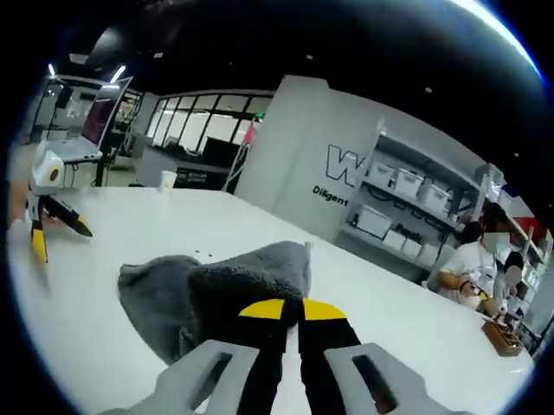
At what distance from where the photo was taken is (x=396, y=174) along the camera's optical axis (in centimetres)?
168.3

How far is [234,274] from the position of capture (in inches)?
5.01

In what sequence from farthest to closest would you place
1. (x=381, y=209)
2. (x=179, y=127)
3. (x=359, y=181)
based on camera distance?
(x=179, y=127), (x=381, y=209), (x=359, y=181)

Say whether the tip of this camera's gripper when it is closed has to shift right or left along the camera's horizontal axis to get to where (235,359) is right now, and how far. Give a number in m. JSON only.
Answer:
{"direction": "left", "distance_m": 0.031}

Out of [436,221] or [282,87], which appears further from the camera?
[282,87]

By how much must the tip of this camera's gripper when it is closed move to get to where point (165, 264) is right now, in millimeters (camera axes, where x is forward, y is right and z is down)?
(122, -213, 28)

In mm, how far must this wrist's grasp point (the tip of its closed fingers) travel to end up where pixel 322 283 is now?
372

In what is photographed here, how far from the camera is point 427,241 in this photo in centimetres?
202.9

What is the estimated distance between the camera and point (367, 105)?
2188 mm

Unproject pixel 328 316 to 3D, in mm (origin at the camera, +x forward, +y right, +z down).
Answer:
(85, 22, 54)

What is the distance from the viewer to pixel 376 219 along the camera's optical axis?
6.415ft

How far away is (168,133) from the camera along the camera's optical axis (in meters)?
4.354

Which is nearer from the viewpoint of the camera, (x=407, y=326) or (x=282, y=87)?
(x=407, y=326)

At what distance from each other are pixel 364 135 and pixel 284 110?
126.9 cm

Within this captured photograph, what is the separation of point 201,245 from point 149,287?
0.226 meters

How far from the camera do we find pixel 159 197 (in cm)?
56.7

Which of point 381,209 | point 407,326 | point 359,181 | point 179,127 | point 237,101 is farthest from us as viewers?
point 179,127

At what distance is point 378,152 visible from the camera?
2175 millimetres

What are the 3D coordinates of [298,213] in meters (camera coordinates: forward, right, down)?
(2.620, 0.163, -0.027)

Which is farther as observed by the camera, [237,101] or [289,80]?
[237,101]

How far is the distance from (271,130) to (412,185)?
2095 millimetres

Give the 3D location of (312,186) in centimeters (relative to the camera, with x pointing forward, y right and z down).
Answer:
(255.8, 35.7, -40.7)

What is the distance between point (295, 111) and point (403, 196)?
195.9 centimetres

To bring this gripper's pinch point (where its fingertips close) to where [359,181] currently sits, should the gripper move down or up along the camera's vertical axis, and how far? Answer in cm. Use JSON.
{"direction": "up", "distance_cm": 40.3}

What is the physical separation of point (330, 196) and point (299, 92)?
1.728m

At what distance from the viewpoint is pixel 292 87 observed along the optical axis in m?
2.421

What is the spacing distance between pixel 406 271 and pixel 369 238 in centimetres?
92.2
